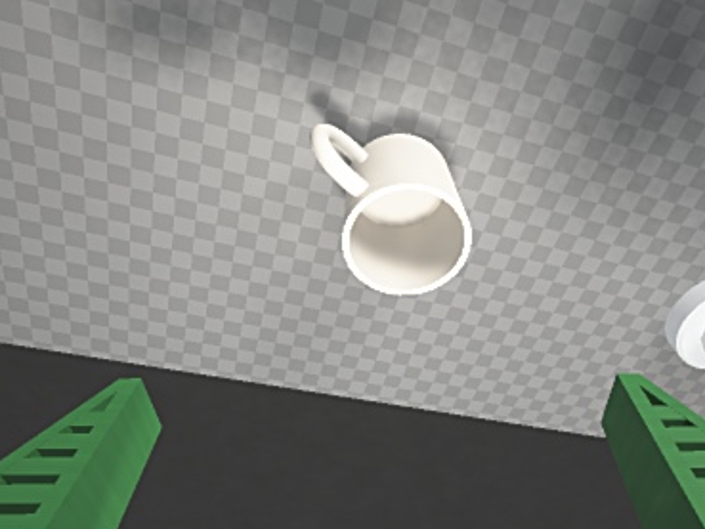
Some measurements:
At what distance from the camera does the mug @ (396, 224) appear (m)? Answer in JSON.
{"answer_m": 0.330}
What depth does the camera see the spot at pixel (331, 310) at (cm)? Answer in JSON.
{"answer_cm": 37.9}
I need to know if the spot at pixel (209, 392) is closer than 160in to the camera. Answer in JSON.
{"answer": true}
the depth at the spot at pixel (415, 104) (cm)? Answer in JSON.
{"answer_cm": 28.8}
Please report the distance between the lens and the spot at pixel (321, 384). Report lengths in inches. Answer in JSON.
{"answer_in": 16.7}
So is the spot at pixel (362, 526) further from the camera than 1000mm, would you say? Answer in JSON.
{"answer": true}
